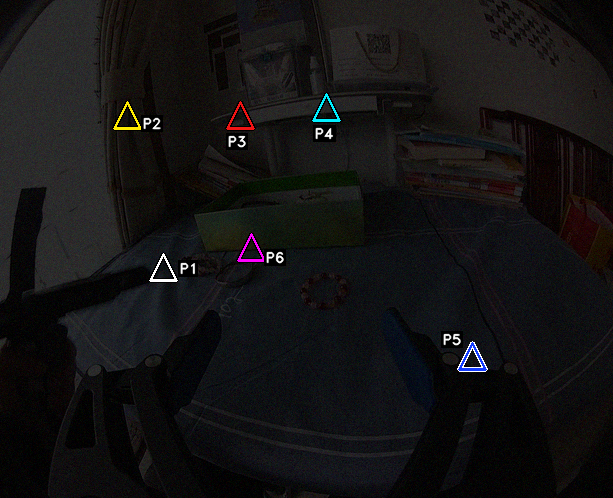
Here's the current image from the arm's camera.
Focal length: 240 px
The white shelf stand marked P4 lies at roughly 37 centimetres from the camera.
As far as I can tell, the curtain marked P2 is 39 centimetres from the camera.
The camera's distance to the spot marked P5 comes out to 15 centimetres.
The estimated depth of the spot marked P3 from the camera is 42 centimetres.
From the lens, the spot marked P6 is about 38 centimetres away.
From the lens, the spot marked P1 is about 37 centimetres away.
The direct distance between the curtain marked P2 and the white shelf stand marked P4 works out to 49 centimetres.
